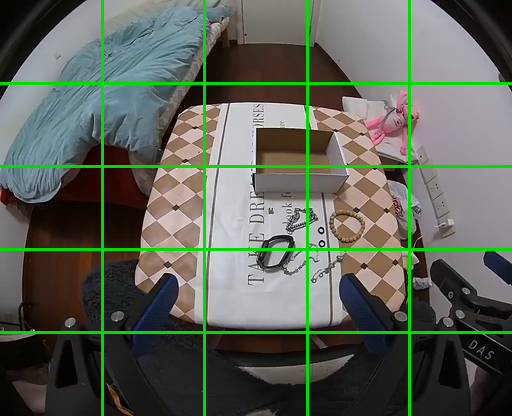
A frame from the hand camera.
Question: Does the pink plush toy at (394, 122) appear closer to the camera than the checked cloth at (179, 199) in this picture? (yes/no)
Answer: No

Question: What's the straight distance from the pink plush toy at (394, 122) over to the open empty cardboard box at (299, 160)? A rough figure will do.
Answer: Approximately 74 centimetres

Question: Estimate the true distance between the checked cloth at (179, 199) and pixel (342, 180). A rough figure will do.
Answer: Approximately 33 centimetres

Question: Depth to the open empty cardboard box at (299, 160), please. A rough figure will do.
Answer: Approximately 43 centimetres

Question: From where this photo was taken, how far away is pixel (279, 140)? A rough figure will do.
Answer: Approximately 41 centimetres

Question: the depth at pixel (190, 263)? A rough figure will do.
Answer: Approximately 34 centimetres

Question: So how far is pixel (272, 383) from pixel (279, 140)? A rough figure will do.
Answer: Approximately 50 centimetres

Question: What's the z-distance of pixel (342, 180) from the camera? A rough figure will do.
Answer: Approximately 35 centimetres

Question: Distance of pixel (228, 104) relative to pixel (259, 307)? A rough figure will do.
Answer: Approximately 54 centimetres

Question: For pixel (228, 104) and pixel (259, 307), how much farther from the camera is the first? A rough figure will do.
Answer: Approximately 19 centimetres

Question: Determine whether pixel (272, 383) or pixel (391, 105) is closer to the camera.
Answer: Pixel (272, 383)

